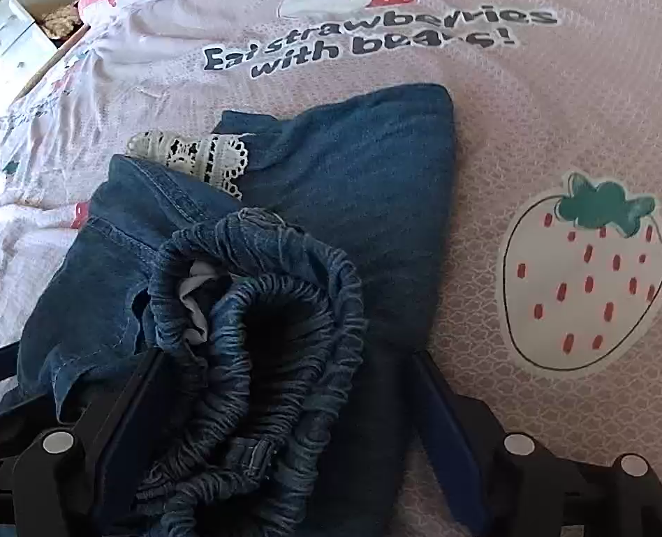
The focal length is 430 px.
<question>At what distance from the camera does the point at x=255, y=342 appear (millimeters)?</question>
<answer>~116 mm.</answer>
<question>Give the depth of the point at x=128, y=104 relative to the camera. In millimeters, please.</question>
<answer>~356 mm.</answer>
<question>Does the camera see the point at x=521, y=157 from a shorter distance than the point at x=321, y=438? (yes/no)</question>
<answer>No.</answer>
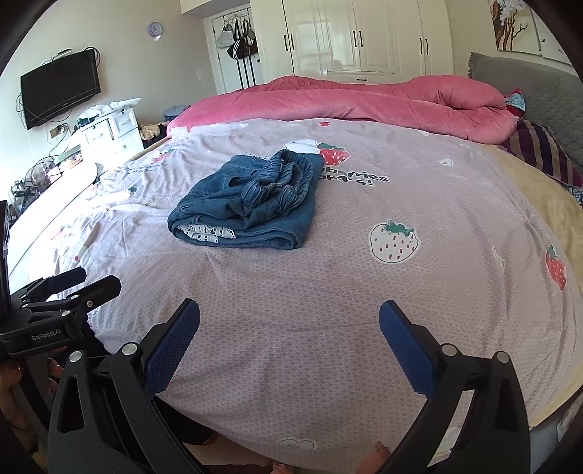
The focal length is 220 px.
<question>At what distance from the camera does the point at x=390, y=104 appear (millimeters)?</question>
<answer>~587 mm.</answer>
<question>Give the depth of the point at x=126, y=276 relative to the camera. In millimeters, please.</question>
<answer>~245 mm.</answer>
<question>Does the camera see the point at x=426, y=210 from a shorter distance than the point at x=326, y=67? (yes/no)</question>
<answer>Yes.</answer>
